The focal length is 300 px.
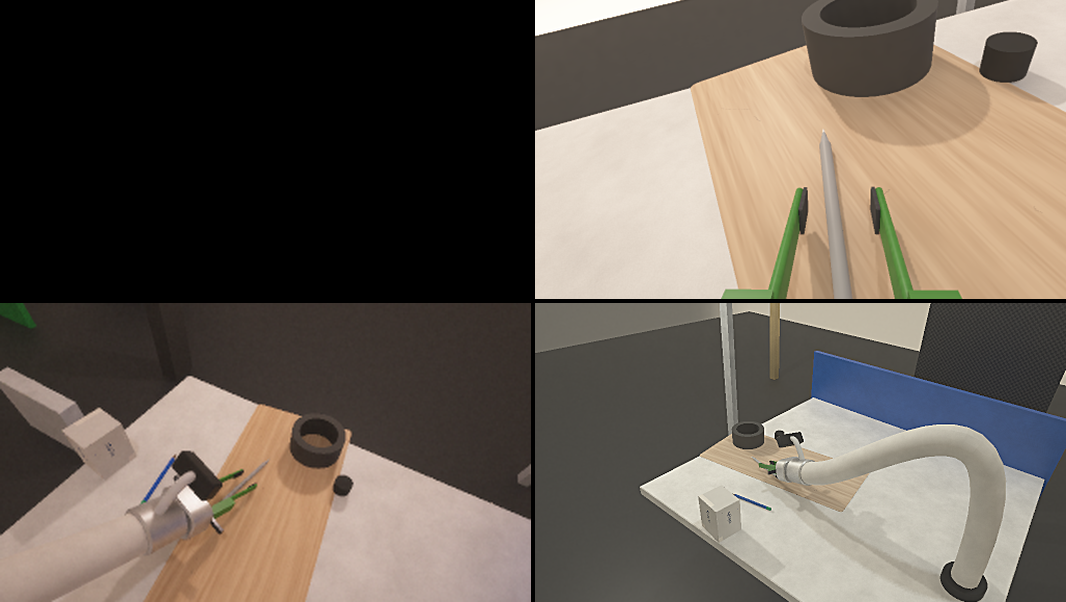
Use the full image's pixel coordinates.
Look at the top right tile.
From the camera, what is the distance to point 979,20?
0.29 meters

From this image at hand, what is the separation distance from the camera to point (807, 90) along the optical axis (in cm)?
25.7

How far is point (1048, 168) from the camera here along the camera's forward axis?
0.15 metres

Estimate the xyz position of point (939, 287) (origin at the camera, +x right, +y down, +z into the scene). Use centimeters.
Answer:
(6.0, 5.9, 12.1)

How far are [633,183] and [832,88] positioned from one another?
160 mm

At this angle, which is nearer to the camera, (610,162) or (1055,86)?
(1055,86)

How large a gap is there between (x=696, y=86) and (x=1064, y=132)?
0.966 feet

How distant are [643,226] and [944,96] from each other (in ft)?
0.71

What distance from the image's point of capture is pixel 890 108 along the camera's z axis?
0.22m

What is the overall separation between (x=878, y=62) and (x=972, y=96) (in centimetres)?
7.2

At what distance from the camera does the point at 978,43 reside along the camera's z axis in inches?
10.26

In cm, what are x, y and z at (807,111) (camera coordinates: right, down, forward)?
(0.7, -2.9, 23.5)

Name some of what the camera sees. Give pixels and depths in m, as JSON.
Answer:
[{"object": "pen", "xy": [837, 253], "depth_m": 0.135}, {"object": "cylinder", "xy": [1008, 56], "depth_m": 0.199}]

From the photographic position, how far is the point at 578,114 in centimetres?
226.9

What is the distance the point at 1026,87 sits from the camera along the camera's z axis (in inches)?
8.04

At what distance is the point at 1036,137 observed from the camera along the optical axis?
0.551 ft
